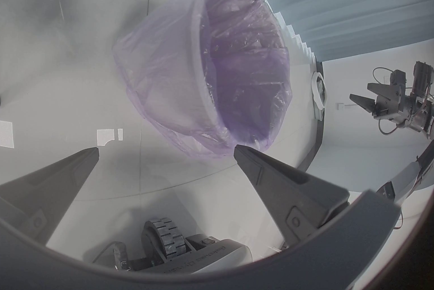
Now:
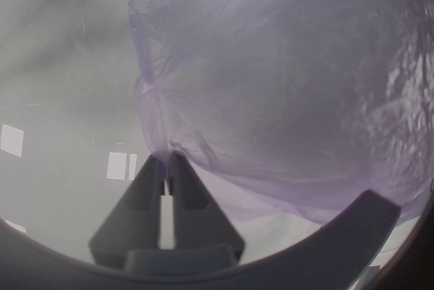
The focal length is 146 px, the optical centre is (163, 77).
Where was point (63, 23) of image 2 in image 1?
[61, 34]
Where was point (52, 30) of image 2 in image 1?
[54, 40]
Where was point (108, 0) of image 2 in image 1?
[89, 11]
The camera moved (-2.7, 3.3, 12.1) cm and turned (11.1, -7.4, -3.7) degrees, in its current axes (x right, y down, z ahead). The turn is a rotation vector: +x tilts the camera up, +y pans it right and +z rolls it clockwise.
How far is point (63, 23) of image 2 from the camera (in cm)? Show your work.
Match in image 1: (61, 34)
Lens distortion: too large to triangulate
Depth by eye ≈ 18.9 cm
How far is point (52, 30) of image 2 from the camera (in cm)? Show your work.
Match in image 1: (54, 40)
Lens distortion: too large to triangulate
Depth by eye ≈ 18.1 cm
